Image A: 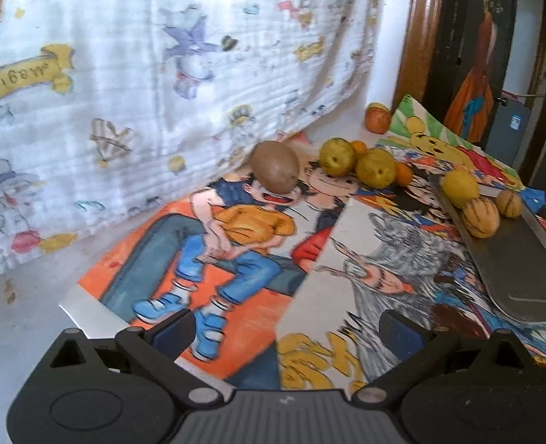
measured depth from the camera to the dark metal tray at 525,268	10.0 inches
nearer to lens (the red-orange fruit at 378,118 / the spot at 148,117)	the spot at 148,117
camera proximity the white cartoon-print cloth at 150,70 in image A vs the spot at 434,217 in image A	the white cartoon-print cloth at 150,70 in image A
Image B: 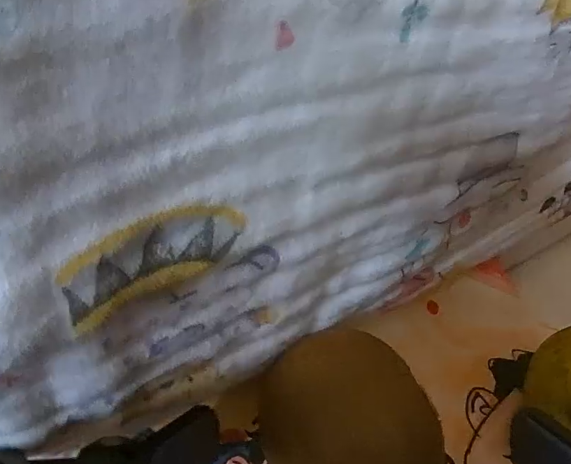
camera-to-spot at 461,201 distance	5.9 inches
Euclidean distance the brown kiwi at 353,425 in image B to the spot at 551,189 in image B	6.0 inches
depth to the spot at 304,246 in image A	10.2 inches
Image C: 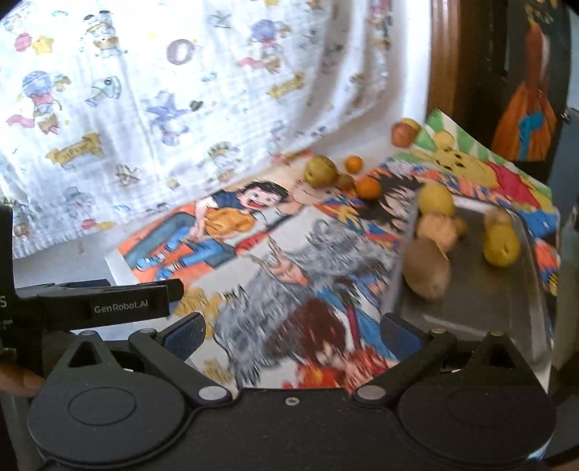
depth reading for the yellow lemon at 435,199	13.2 inches
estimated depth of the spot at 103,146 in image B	2.7 inches
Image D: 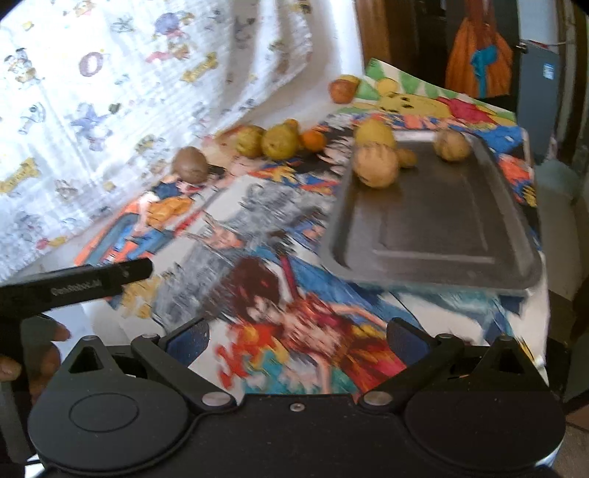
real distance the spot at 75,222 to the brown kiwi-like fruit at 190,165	7.5 inches
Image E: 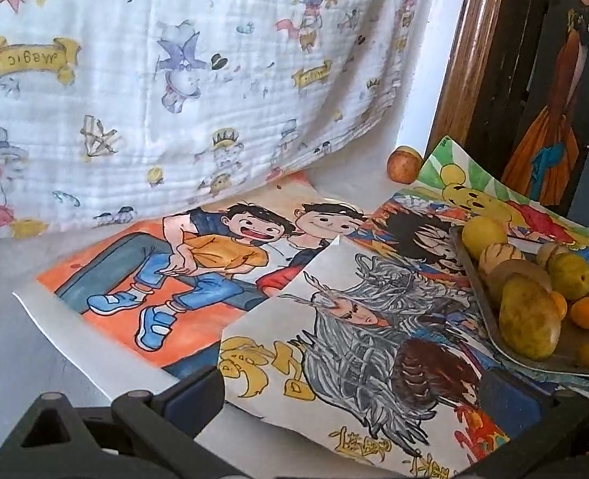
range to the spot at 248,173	16.7 inches
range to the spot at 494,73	30.1 inches
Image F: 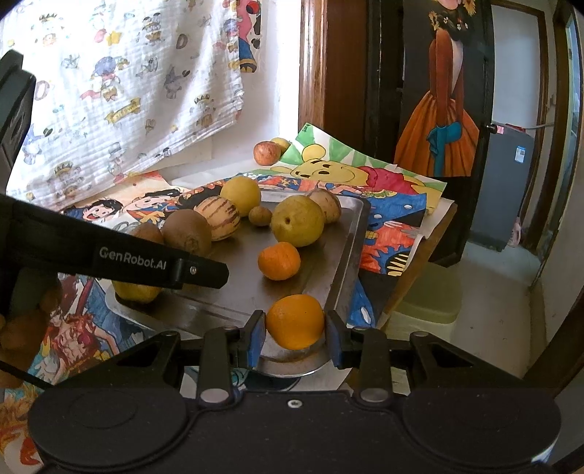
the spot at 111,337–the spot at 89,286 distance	2.9 inches
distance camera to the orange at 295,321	5.3 inches
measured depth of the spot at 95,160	14.4 inches
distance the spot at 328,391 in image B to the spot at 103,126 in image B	3.6 inches
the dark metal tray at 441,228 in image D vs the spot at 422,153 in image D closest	the dark metal tray at 441,228 in image D
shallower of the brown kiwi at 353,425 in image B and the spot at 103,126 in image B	the spot at 103,126 in image B
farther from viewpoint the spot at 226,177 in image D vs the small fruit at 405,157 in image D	the spot at 226,177 in image D
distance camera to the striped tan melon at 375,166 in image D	11.0 inches
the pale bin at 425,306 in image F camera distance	23.7 inches
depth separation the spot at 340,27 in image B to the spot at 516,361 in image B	5.3 inches
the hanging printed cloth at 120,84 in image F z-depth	13.2 inches
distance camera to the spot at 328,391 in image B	5.1 inches
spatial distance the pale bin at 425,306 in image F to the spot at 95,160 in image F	30.0 inches
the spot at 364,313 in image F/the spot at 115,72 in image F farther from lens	the spot at 115,72 in image F
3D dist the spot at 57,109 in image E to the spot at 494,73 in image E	33.5 inches
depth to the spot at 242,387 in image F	5.8 inches
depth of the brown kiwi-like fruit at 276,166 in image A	12.0 inches
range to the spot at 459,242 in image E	18.2 inches
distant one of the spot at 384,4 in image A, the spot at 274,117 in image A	the spot at 384,4 in image A
